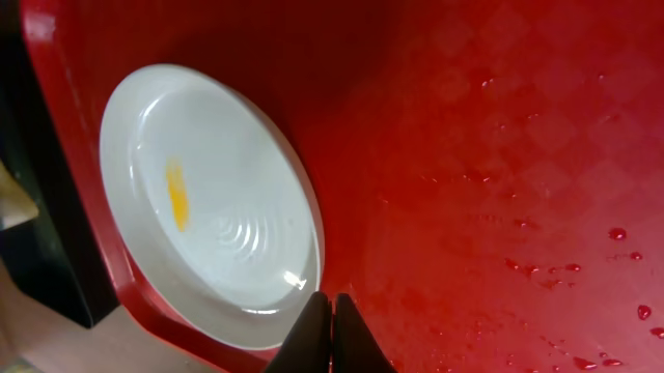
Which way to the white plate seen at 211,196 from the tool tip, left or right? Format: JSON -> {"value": "left"}
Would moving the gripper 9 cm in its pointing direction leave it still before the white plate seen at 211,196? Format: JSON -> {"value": true}
